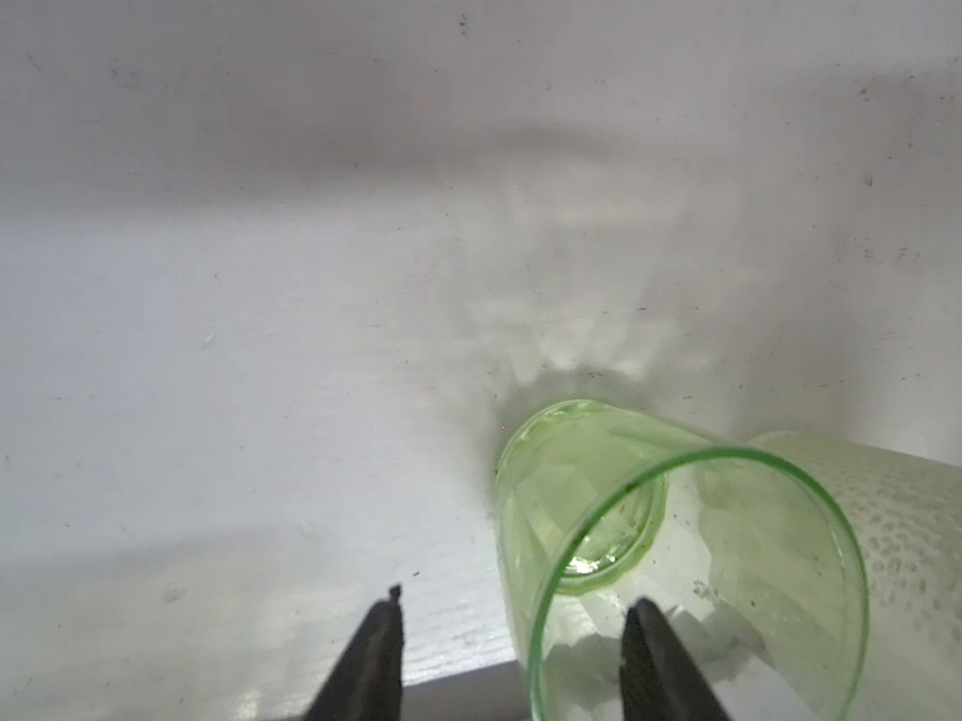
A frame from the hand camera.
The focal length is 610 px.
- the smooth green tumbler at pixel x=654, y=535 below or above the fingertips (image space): above
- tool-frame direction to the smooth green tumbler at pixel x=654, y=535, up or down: down
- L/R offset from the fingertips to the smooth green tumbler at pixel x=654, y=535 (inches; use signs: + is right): 1.9
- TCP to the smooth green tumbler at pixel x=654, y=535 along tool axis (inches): 3.1
